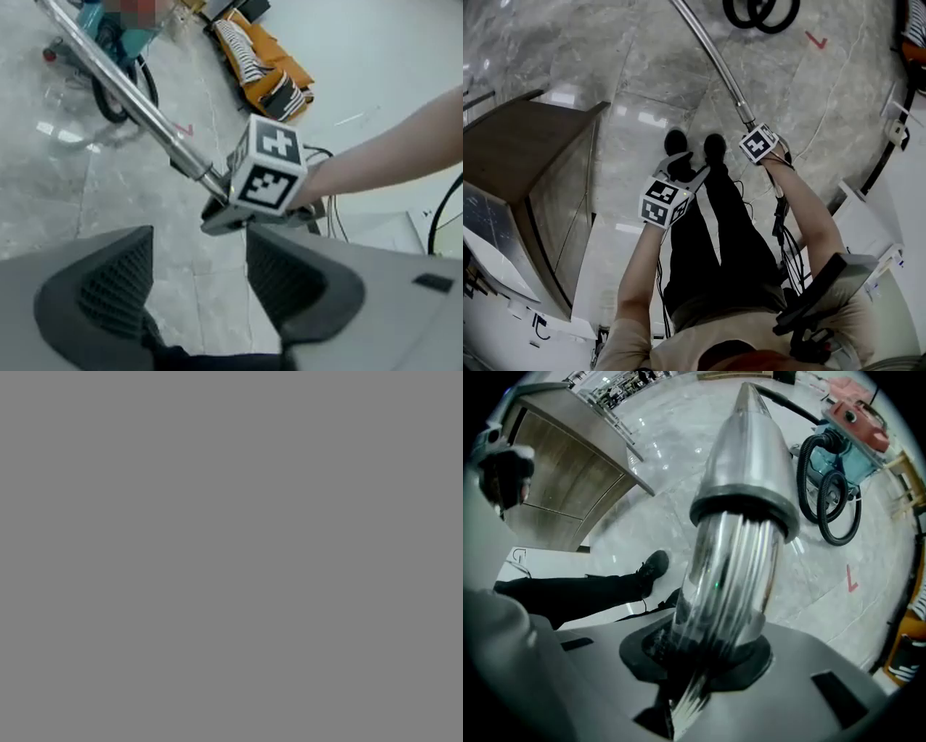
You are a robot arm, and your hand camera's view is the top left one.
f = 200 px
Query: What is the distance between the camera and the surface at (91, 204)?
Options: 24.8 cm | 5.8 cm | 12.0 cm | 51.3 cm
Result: 51.3 cm
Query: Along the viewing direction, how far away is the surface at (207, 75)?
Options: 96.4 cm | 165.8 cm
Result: 165.8 cm
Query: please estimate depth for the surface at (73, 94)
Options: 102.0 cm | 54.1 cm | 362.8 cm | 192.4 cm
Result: 54.1 cm
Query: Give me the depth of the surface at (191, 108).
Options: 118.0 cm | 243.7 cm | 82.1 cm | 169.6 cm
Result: 118.0 cm
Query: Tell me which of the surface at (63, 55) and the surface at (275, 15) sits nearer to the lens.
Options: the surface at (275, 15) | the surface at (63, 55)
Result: the surface at (63, 55)
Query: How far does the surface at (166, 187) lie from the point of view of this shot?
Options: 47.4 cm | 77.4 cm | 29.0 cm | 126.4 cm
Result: 77.4 cm
